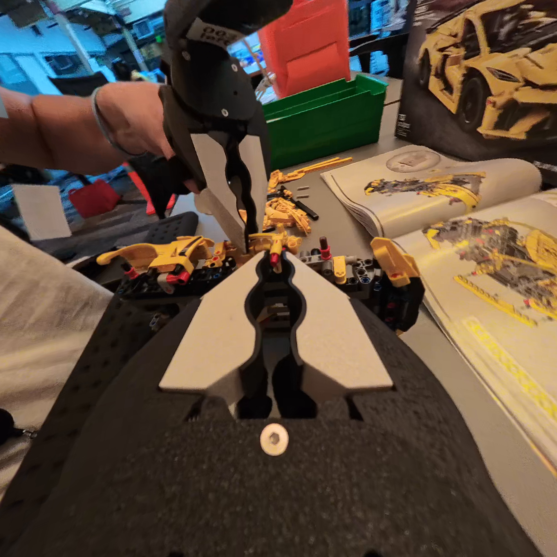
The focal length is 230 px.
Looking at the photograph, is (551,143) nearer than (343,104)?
Yes

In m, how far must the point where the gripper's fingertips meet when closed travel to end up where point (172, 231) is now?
0.344

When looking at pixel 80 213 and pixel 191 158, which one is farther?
pixel 80 213

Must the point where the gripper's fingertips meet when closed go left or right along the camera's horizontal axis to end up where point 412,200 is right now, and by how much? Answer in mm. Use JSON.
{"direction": "right", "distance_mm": 169}

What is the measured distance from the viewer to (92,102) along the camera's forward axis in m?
0.250

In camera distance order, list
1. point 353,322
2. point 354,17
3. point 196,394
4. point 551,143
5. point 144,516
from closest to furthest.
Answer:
1. point 144,516
2. point 196,394
3. point 353,322
4. point 551,143
5. point 354,17

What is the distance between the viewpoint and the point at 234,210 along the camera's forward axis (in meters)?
0.198

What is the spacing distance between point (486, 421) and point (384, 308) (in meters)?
0.102

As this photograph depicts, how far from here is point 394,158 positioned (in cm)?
44.7

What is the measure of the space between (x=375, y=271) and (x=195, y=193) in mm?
179

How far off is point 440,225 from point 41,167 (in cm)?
54.9

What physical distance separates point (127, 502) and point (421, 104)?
599mm

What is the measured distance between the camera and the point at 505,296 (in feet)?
0.688

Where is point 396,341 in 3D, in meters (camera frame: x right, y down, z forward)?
(0.039, 0.021, 0.077)

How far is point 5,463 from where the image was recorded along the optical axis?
7.85 inches

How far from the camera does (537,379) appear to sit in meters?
0.168

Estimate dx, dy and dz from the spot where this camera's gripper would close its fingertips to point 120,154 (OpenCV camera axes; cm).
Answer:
(-20.5, -14.6, 15.3)

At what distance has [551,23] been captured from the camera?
24.9cm

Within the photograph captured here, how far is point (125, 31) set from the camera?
4.893 m

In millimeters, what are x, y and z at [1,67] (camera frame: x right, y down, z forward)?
(-4488, -3417, 3784)

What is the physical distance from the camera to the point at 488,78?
31.7 centimetres

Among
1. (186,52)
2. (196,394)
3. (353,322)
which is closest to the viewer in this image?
(196,394)

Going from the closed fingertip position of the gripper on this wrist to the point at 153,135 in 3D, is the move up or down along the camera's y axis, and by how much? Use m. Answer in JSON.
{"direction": "up", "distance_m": 0.127}

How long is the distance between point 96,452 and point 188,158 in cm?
18.3

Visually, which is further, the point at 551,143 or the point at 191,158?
the point at 551,143

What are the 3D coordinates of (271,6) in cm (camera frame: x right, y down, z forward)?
(-0.4, -15.7, 13.5)

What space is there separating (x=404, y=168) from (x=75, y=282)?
0.535 m
